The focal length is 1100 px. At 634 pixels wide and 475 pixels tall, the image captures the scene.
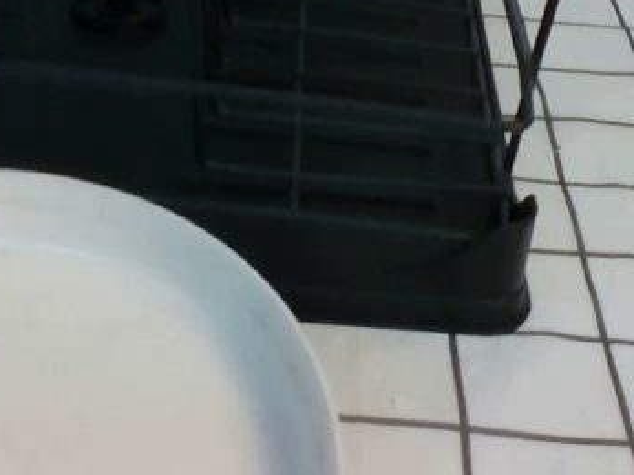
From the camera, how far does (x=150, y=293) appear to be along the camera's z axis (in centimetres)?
32.3

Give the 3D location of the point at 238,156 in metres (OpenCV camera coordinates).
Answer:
(-0.027, -0.028, 0.378)

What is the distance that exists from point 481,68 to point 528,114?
0.137m

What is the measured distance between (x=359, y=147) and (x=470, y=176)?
41 mm

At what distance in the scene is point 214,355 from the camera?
313 millimetres

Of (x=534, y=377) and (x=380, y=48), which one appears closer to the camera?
(x=534, y=377)

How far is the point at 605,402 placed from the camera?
0.336 m

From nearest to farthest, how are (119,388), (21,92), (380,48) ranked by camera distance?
(119,388) → (21,92) → (380,48)

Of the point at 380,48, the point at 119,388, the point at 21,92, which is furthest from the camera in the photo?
the point at 380,48

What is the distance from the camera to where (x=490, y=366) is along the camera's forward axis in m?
0.341

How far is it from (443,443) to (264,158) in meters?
0.118

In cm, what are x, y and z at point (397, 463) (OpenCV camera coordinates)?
(2.2, 6.3, 31.2)

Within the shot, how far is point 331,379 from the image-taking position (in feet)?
1.087

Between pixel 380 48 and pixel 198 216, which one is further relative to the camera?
pixel 380 48

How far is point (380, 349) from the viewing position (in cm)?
34.1

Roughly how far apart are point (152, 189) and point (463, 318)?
0.353 feet

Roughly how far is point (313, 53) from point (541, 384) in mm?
176

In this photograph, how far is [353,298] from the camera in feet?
1.130

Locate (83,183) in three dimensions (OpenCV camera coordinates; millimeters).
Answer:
(-68, -16, 323)

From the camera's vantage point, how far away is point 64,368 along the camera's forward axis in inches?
12.37

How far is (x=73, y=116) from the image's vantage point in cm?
38.1

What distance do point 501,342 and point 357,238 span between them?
0.058 m
